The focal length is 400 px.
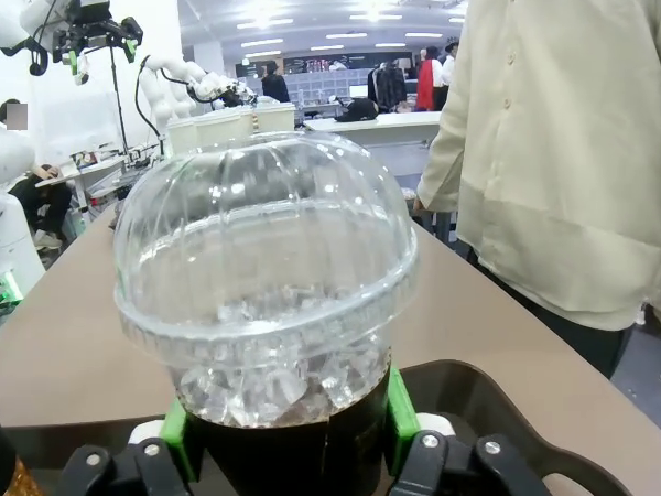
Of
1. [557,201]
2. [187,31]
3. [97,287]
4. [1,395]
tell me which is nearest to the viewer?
[1,395]

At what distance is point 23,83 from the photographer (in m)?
2.252

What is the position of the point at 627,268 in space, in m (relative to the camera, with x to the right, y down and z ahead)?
(0.301, 0.018, 0.325)

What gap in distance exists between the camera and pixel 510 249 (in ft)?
1.480

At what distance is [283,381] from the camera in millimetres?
88

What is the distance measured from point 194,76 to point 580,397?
106.23 inches

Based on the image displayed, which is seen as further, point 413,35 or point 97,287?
point 413,35

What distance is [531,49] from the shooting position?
361mm

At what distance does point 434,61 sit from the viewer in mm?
5208

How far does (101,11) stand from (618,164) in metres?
0.720

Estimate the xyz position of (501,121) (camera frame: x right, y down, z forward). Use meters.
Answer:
(0.202, -0.151, 0.428)

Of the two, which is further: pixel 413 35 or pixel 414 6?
pixel 413 35

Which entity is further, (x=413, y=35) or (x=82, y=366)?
(x=413, y=35)

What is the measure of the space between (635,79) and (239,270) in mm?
382

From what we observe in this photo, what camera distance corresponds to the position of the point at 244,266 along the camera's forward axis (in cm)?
8.8

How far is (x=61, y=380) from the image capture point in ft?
0.961

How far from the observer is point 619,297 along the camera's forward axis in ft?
1.113

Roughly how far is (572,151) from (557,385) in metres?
0.235

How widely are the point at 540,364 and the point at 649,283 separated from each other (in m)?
0.193

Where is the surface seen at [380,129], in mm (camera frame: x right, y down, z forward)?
(252, -599, 1947)

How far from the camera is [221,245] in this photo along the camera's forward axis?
0.088 m

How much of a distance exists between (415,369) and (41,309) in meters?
0.479

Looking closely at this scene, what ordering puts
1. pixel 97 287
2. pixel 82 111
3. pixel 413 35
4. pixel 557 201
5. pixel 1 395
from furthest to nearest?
pixel 413 35
pixel 82 111
pixel 97 287
pixel 557 201
pixel 1 395
